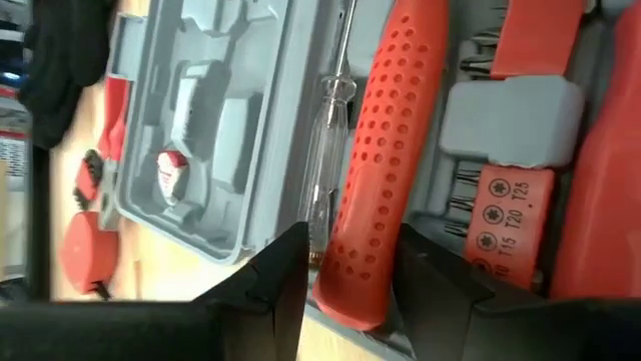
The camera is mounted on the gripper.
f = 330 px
| sideways move to the red perforated handle near (402, 91) (m; positive means right) | 0.013 |
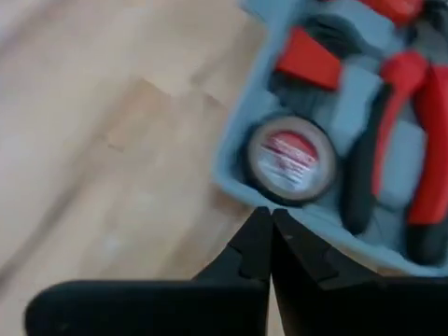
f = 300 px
| sideways move to the pliers near (420, 77) (m; use signs: + is right) | 0.086 |
